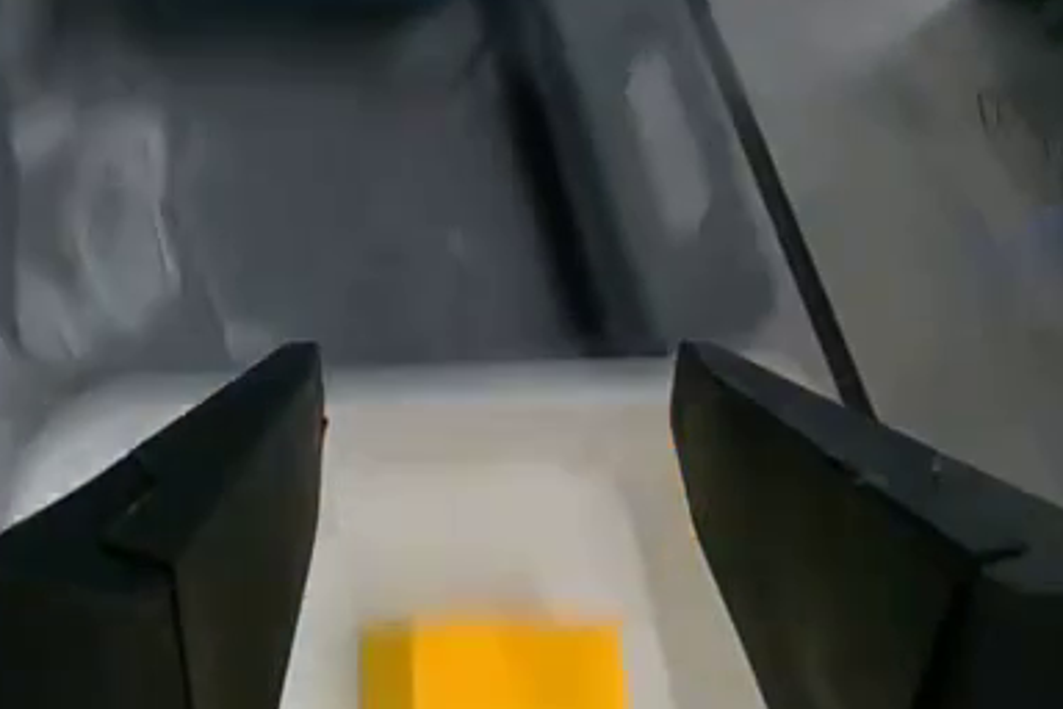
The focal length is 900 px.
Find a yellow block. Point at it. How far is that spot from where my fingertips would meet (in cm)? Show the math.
Where the fingertips would meet: pixel (487, 393), depth ≈ 10.9 cm
Yellow block: pixel (488, 677), depth ≈ 21.8 cm
Forward = object depth - fingertip depth = 21.8 - 10.9 = 10.9 cm
Right of the fingertips ≈ 1.1 cm
Down from the fingertips ≈ 8.8 cm
Total distance = sqrt(forward^2 + right^2 + down^2) = sqrt(10.9^2 + 1.1^2 + 8.8^2) = 14.1 cm
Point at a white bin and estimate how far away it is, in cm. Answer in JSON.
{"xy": [402, 430], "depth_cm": 26.3}
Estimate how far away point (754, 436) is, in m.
0.085
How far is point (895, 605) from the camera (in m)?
0.065
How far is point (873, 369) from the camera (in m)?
1.685
